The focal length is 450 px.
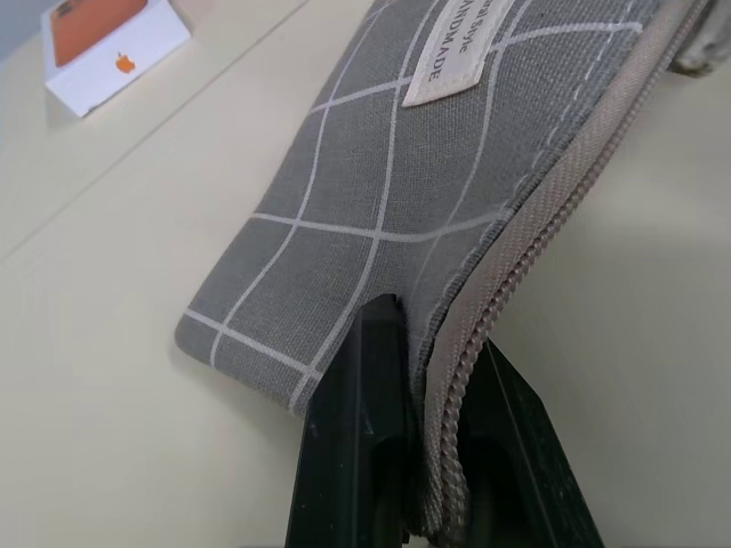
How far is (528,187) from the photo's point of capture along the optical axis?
0.237ft

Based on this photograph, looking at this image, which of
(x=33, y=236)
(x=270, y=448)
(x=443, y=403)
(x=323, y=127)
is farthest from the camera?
(x=33, y=236)

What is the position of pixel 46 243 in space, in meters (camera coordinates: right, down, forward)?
(-0.169, -0.017, 0.238)

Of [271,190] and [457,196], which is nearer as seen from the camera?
[457,196]

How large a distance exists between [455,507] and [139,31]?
0.325m

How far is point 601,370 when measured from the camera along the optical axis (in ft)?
0.300

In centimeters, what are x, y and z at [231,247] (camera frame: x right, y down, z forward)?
(-4.6, -1.0, 15.7)

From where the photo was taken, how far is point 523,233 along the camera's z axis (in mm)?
67

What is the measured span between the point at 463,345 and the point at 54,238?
0.824 ft

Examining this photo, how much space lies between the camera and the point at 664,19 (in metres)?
0.074

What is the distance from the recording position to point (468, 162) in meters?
0.092

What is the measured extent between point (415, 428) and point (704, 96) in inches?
4.69

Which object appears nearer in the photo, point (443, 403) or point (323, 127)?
point (443, 403)

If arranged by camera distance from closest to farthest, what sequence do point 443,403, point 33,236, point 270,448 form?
point 443,403 → point 270,448 → point 33,236

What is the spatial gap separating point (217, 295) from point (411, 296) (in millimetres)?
82

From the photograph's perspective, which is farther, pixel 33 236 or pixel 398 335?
pixel 33 236

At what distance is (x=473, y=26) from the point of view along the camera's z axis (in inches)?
4.17

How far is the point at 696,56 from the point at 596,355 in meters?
0.092

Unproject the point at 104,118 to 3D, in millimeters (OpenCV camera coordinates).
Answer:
(-168, -101, 289)

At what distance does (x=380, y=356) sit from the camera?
0.221ft

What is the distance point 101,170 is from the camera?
10.03 inches

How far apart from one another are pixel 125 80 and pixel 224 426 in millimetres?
270

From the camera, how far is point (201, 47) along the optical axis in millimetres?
286
